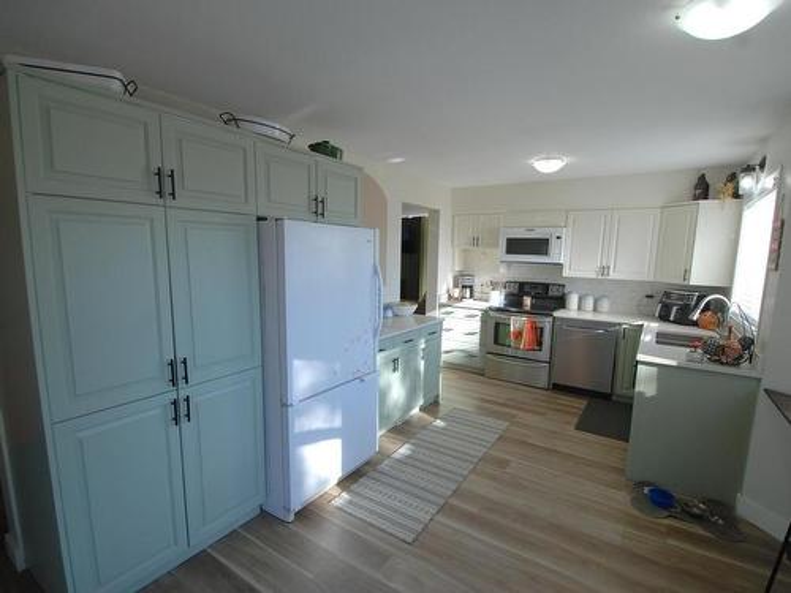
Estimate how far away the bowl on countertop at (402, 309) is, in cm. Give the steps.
Endpoints: (390, 307), (417, 307)
True size ≈ 27.5 cm
Size in pixels = 417 - 390 = 27 px
Focal length ≈ 370 px
Depth = focal length × true size / size in pixels = 370 × 27.5 / 27 = 376.9 cm
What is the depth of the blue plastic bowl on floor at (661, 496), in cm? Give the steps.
Endpoints: (647, 492), (675, 503)
True size ≈ 19.2 cm
Size in pixels = √((675 - 647)² + (503 - 492)²) = 30 px
Depth = focal length × true size / size in pixels = 370 × 19.2 / 30 = 236.8 cm
